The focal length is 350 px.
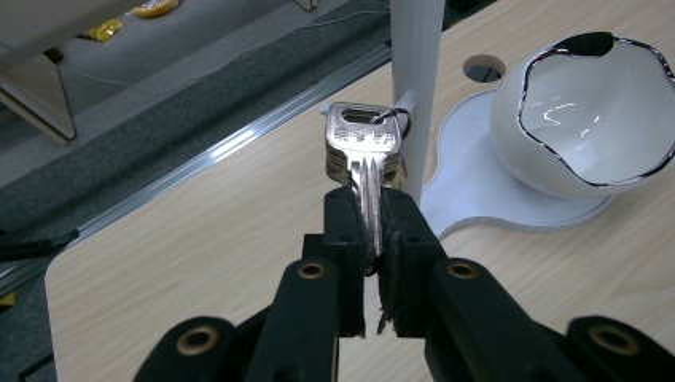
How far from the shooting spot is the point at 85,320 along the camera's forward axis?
339 mm

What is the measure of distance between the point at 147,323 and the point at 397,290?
0.331 metres

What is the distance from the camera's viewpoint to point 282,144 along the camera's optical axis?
415mm

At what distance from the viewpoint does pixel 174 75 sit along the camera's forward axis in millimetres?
1583

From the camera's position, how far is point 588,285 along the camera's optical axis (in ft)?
0.952

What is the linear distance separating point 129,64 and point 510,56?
1.800 m

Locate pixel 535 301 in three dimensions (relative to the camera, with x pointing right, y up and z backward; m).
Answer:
(0.167, -0.093, -0.290)

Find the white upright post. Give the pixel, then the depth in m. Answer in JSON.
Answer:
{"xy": [414, 72], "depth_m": 0.154}

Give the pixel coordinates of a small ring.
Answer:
(395, 118)

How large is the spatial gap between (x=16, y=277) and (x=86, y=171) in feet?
1.426

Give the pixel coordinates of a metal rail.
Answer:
(222, 147)

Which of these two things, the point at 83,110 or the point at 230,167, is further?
the point at 83,110

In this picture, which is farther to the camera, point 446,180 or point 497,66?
point 497,66

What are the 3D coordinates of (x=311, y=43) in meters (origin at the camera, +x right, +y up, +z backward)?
(-0.120, 0.670, -1.564)

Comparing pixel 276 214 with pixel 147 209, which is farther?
pixel 147 209

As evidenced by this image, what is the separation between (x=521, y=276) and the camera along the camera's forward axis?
11.86 inches

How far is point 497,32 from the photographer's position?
1.499 ft

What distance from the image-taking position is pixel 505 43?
1.456 feet

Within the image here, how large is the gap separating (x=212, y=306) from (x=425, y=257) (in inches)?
11.81

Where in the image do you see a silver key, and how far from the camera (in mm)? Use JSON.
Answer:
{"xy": [365, 163], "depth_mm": 126}

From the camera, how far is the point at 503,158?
300 mm
